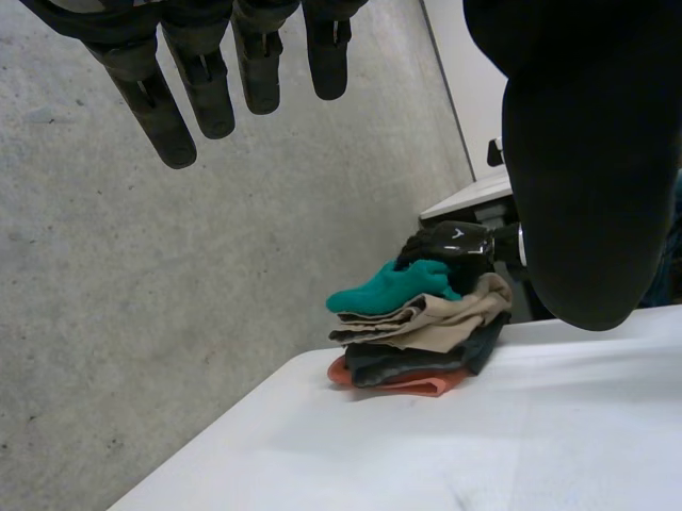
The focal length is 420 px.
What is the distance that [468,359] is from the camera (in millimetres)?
565

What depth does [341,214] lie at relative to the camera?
1281mm

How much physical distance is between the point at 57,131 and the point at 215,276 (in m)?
0.358

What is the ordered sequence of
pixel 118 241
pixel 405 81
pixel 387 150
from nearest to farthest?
pixel 118 241 → pixel 387 150 → pixel 405 81

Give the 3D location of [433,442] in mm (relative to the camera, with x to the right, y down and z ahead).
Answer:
(105, 212, 481)

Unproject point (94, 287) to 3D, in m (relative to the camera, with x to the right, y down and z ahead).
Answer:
(-0.381, 0.044, 0.640)

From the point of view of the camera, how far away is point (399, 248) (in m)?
1.571

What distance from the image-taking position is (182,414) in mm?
716

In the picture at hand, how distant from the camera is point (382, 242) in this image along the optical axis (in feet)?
4.806

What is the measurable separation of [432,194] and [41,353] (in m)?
1.718

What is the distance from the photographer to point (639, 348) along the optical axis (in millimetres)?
517

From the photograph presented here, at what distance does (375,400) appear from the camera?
622 mm

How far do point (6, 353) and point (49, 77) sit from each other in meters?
0.425

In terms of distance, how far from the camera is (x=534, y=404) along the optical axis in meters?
0.485

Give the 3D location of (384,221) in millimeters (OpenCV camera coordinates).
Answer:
(152, -134, 1512)

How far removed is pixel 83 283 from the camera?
0.628 m

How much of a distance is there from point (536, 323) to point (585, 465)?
344 millimetres

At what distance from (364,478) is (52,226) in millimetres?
556

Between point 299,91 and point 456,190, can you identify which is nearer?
point 299,91

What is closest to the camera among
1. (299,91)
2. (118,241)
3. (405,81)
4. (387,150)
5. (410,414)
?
(410,414)

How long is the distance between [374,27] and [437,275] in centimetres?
163.1

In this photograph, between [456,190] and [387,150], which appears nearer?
[387,150]

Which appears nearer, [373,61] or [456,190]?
[373,61]
